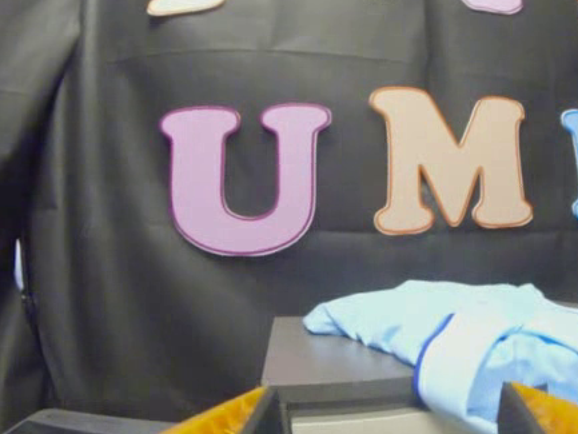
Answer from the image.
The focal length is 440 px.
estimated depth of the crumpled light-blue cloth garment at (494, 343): 25 centimetres
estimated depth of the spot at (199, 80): 79 centimetres
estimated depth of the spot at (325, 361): 30 centimetres
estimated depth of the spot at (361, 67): 81 centimetres
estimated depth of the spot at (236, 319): 75 centimetres
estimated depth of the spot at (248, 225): 76 centimetres
